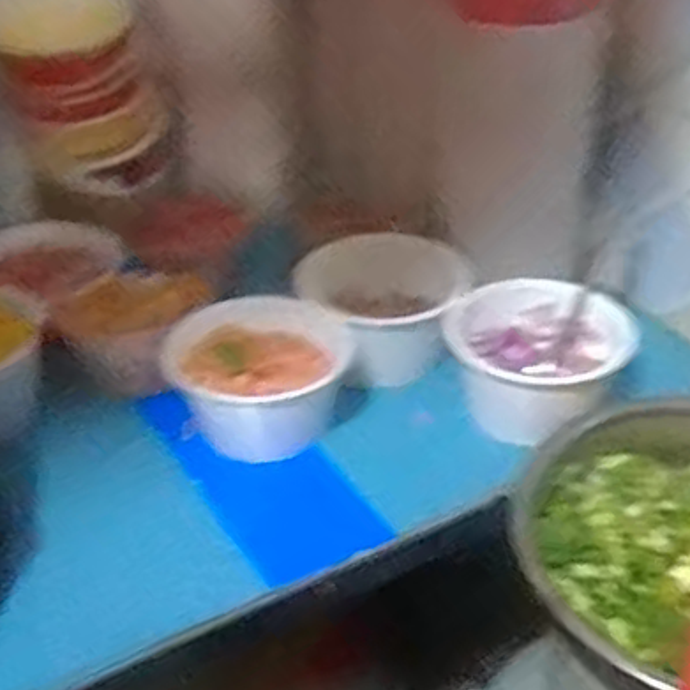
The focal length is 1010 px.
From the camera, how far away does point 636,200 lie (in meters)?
1.123

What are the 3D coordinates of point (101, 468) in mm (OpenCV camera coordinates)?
(-217, 110, 903)

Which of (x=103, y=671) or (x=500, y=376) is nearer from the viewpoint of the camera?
(x=103, y=671)

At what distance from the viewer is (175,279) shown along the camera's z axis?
43.95 inches

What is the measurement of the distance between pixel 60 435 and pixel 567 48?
2.125 feet

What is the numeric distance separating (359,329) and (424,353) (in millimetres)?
69

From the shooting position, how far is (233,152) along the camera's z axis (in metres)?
1.264

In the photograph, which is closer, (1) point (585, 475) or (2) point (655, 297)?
(1) point (585, 475)

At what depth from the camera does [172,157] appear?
1.233 metres

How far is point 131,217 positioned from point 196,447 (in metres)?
0.389

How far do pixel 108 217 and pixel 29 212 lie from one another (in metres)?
0.091

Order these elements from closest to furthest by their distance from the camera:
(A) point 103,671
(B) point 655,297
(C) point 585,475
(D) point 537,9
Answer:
(A) point 103,671
(C) point 585,475
(D) point 537,9
(B) point 655,297

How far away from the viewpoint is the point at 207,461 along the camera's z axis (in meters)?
0.973

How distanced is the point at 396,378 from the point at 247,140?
0.408m

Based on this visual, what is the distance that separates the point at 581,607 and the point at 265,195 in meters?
0.691

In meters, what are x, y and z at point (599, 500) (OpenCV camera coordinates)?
(0.236, 0.144, 0.928)

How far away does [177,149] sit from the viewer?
4.036 ft

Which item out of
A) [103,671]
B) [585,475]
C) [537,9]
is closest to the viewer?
[103,671]

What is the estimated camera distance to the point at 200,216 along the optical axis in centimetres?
127.1

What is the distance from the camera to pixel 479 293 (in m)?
1.032

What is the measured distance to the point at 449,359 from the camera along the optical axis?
1.005 meters

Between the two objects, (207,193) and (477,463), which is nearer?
(477,463)

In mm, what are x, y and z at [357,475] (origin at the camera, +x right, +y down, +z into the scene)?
(12, 130, 1001)
